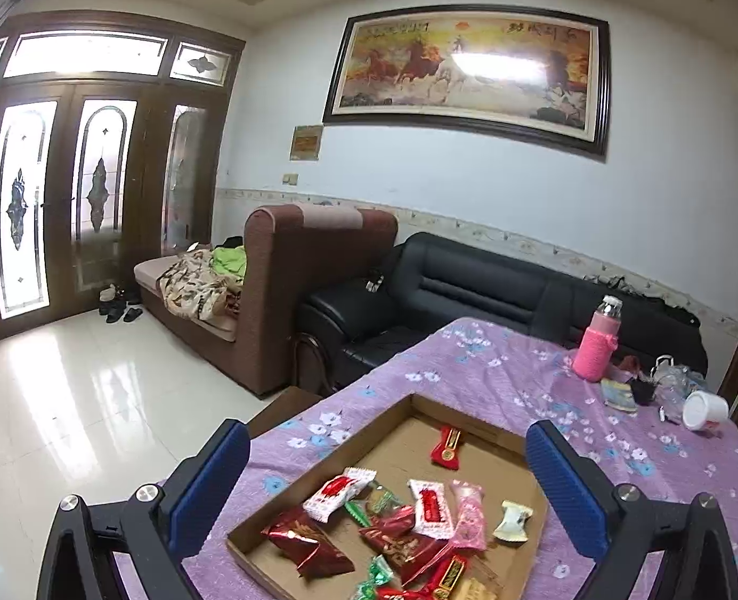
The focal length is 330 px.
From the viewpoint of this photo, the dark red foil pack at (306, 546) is 19.3 cm away.
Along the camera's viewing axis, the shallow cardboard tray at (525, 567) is 17.9 cm out.
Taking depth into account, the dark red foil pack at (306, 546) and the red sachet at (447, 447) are 20.8 cm apart.
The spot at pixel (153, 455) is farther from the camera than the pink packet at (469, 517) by 81.0 cm.
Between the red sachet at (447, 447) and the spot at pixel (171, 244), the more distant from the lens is the spot at pixel (171, 244).
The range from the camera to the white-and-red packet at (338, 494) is 25.2 cm.
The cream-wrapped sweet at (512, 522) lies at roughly 23.6 cm from the camera.
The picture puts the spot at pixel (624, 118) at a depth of 119.5 cm.
